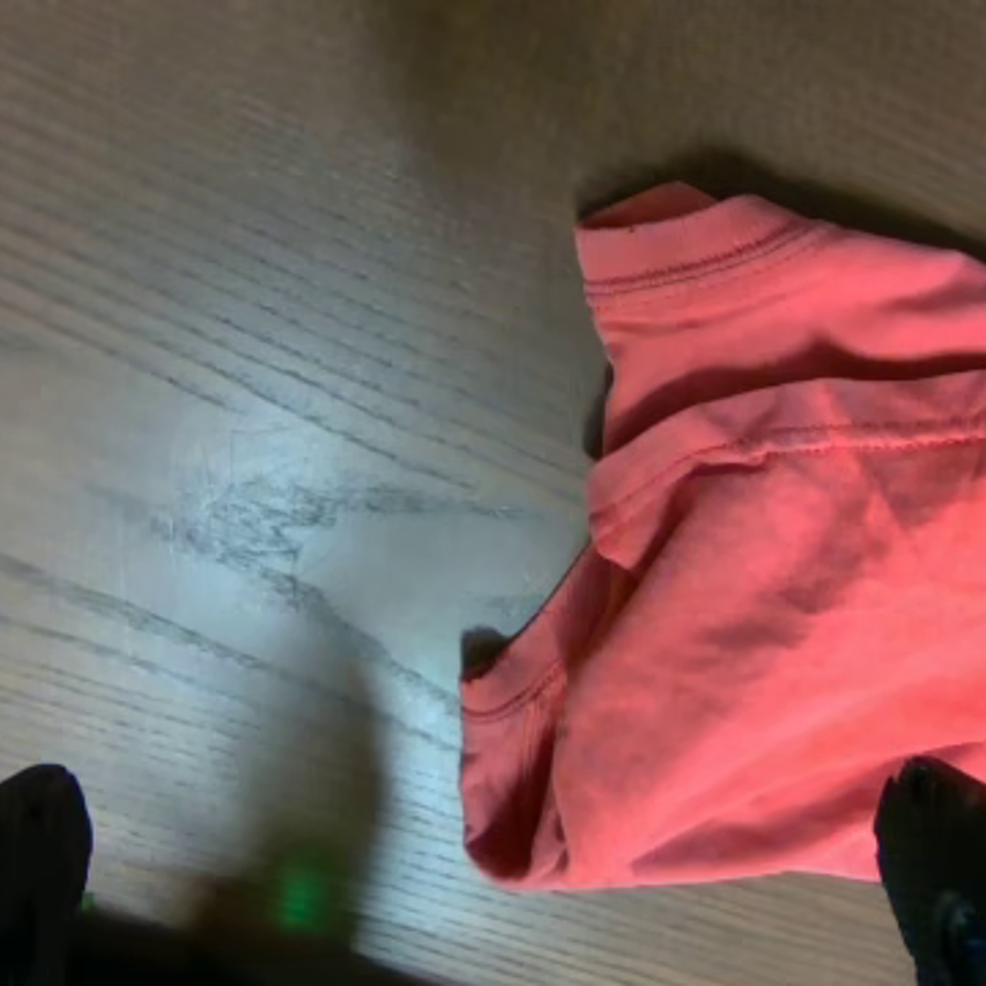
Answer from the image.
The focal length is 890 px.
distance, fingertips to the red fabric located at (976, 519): 0.201 m
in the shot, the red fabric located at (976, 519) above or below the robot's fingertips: above
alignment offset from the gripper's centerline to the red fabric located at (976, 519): right by 0.134 m, then down by 0.040 m
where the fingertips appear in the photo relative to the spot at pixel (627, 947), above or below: above
